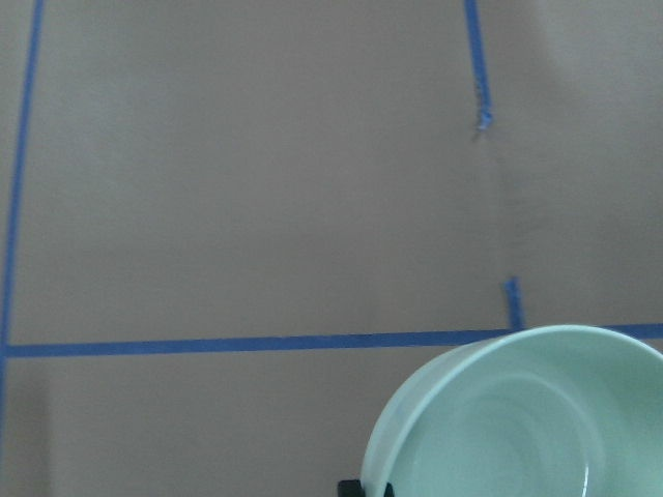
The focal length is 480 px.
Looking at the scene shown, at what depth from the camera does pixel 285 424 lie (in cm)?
34.8

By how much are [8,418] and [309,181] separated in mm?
308

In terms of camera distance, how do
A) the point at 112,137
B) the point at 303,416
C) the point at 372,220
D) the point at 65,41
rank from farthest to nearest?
the point at 65,41
the point at 112,137
the point at 372,220
the point at 303,416

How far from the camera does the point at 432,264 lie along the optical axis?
355 mm

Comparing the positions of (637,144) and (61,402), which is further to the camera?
(61,402)

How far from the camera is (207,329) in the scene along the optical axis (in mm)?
373

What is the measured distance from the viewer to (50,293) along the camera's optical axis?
15.89 inches

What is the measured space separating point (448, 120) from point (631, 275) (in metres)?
0.172

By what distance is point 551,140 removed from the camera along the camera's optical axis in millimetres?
360

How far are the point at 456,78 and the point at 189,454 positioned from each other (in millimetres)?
354

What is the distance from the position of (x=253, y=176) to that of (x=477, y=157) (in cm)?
17.8

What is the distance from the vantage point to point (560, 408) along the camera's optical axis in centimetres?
20.5

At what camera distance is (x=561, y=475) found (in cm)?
20.6

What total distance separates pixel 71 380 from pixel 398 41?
38.3 centimetres

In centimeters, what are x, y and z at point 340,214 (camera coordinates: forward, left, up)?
(37.6, -0.6, 2.9)

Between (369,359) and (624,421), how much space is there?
17.9 centimetres

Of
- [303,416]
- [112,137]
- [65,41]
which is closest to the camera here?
[303,416]

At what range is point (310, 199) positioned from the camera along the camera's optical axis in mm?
383

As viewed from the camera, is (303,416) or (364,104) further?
(364,104)

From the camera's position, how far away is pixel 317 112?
39.9cm

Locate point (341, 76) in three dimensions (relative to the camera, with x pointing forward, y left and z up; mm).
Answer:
(402, -8, 146)

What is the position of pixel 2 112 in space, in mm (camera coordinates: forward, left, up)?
(454, 312, 132)

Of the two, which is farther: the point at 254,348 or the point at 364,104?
the point at 364,104
